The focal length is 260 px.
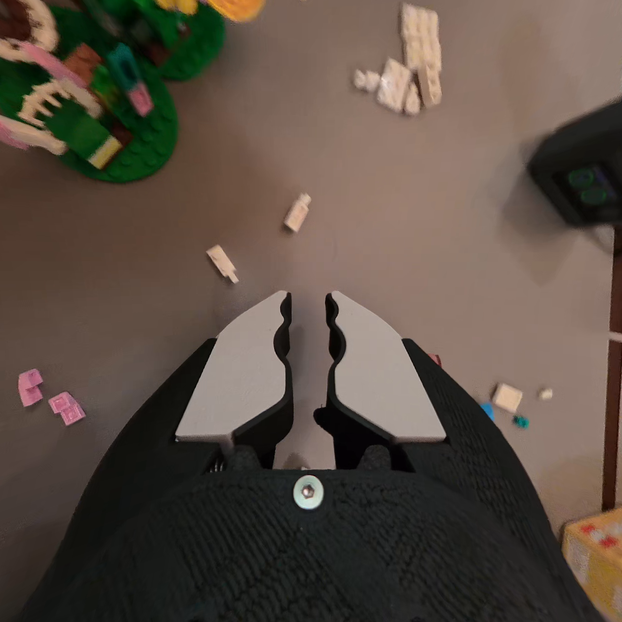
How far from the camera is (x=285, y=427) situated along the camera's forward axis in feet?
0.244

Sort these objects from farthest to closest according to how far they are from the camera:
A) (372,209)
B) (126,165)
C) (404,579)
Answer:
1. (372,209)
2. (126,165)
3. (404,579)

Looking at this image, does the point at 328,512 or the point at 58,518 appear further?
the point at 58,518

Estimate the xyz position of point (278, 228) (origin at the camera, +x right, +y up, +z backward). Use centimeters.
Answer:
(-2.0, 5.0, -15.8)

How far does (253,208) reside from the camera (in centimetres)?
15.4

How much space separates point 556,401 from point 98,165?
373 mm

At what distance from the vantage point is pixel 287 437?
17.5 centimetres

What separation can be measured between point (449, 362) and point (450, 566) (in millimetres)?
181

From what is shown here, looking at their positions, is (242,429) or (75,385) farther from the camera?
(75,385)

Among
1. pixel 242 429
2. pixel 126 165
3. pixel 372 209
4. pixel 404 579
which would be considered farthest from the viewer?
pixel 372 209

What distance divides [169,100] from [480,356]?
0.865 feet

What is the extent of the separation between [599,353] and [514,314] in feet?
0.373

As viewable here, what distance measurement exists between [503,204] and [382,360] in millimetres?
192

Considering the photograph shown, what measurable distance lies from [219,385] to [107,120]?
0.458 feet

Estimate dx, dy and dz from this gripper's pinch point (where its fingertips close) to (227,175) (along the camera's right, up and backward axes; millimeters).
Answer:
(-47, 69, -4)

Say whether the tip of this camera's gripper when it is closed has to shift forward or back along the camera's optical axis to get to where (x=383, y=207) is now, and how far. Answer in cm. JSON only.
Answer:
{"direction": "forward", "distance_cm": 2.9}

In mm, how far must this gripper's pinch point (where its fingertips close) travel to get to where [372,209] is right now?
77

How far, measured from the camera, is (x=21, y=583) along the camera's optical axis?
143 mm

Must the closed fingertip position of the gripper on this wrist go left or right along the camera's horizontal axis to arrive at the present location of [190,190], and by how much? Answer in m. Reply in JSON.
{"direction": "left", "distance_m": 0.066}

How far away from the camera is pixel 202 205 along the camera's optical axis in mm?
146

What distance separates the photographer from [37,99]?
0.110 metres

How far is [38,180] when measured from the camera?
0.416 feet

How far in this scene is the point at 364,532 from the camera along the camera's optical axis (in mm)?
45

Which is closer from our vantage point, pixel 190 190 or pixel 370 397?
pixel 370 397

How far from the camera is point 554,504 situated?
250 millimetres

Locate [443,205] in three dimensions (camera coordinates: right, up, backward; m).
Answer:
(0.094, 0.075, -0.185)

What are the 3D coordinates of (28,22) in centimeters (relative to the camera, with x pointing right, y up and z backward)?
(-11.2, 11.4, -10.3)
